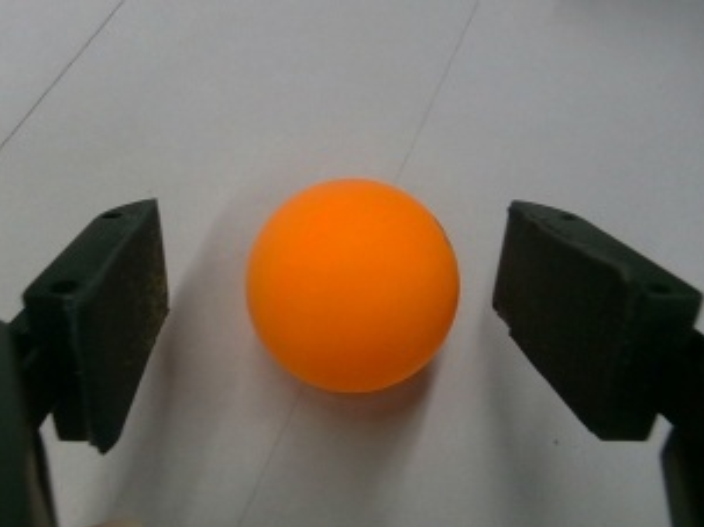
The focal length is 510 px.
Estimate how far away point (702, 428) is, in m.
0.064
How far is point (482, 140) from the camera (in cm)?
13.9
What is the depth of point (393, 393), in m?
0.112
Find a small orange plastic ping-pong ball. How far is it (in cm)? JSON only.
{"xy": [354, 284], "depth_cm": 8.0}
